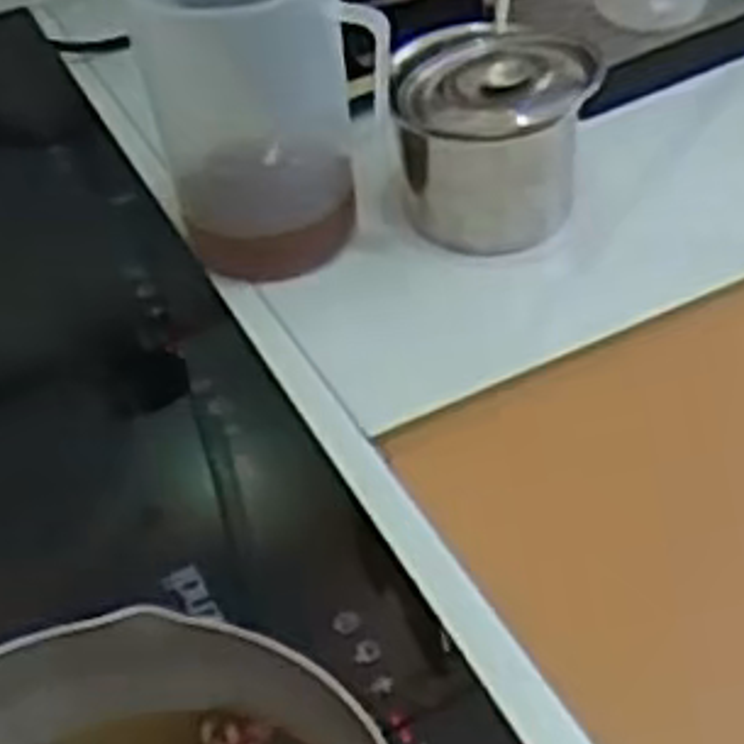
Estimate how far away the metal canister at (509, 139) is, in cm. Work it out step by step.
Endpoints: (492, 23), (492, 255)
Real size ≈ 16.2 cm
Apparent size = 255 - 23 = 232 px
Focal length ≈ 1460 px
Distance from the camera = focal length × real size / apparent size = 1460 × 16.2 / 232 = 101.9 cm
